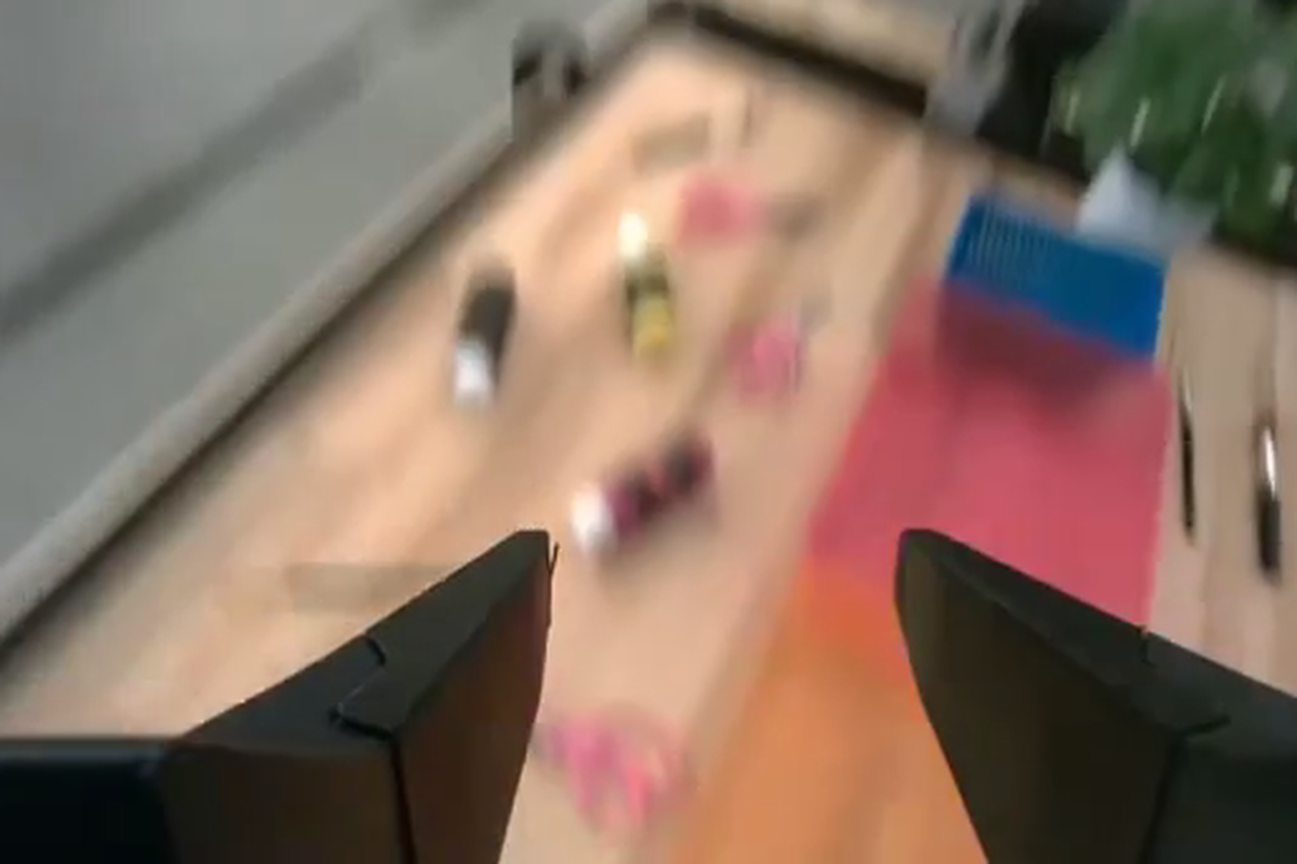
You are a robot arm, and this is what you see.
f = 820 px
- the pink-handled scissors at (610, 749) width across: 0.055 m
